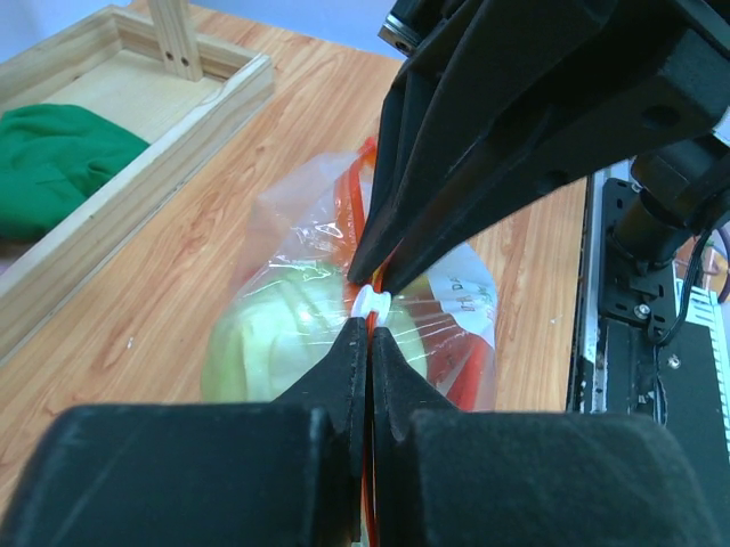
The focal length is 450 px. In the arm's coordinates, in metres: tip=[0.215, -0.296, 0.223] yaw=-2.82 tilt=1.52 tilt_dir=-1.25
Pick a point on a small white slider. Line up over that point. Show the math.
Small white slider: at (368, 301)
Where the gripper would land: (369, 332)
Offset right in the image ≈ -0.001 m
Offset up in the image ≈ 0.008 m
Image right, in the arm's axes = (cos(yaw), sin(yaw)) = (cos(-2.82), sin(-2.82)) = (-0.949, -0.316)
Image up, in the arm's axes = (-sin(yaw), cos(yaw)) = (0.316, -0.949)
Move = offset right × image right + offset up × image up = -0.001 × (-0.949, -0.316) + 0.008 × (0.316, -0.949) = (0.003, -0.007) m
Target = tip + move = (0.215, -0.296) + (0.003, -0.007) = (0.218, -0.303) m
Length of the move = √(0.003² + (-0.007)²) = 0.008 m
Already lined up (within 0.02 m)? 0.008 < 0.02, so yes
